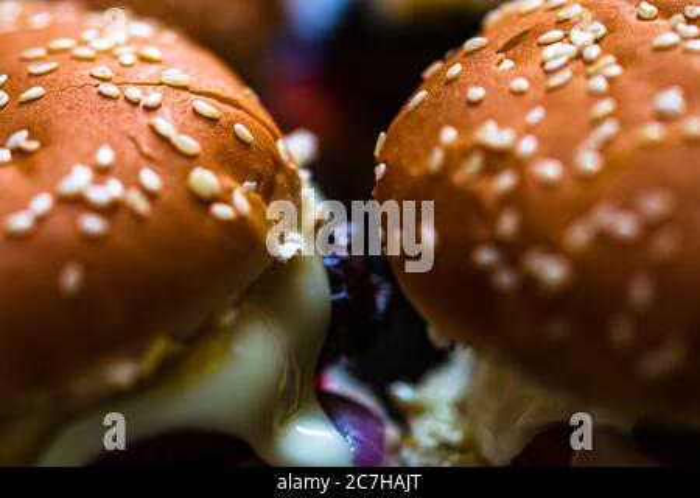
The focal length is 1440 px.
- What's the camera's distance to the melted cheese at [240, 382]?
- about 15.4 cm
